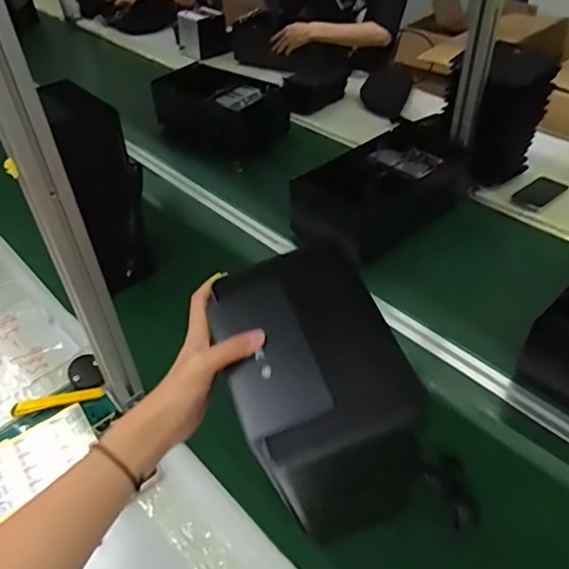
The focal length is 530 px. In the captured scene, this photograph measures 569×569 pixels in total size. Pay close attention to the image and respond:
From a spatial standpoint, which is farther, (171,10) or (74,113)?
(171,10)

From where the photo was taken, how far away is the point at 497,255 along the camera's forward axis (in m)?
1.040

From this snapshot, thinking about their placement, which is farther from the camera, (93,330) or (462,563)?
(462,563)

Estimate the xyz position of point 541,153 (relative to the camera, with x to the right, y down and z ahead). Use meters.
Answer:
(0.622, -0.316, 1.299)

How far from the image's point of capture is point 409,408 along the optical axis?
0.420 m

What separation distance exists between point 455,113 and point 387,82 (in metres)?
0.504

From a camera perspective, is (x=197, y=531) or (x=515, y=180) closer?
(x=197, y=531)

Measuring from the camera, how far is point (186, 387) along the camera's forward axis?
427 millimetres

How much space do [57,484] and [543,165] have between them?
4.183 ft

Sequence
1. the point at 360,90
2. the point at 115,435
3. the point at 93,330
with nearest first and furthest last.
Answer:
the point at 115,435 → the point at 93,330 → the point at 360,90

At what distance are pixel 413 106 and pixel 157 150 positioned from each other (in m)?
0.752

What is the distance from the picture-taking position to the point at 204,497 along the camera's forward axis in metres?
0.700

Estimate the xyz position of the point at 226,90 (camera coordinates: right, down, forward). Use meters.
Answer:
(-0.167, -0.550, 1.496)

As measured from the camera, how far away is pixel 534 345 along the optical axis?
792mm

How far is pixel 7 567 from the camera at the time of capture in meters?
0.334

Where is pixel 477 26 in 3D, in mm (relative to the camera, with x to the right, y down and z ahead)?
(366, -489, 1014)

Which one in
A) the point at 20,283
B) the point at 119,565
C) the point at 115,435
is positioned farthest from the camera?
the point at 20,283

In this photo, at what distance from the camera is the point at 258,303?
47.0cm

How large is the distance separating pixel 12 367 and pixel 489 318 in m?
0.835

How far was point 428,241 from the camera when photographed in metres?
1.057

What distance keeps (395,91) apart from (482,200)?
0.568 metres

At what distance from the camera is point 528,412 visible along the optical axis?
858 millimetres

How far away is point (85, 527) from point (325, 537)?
1.138 feet
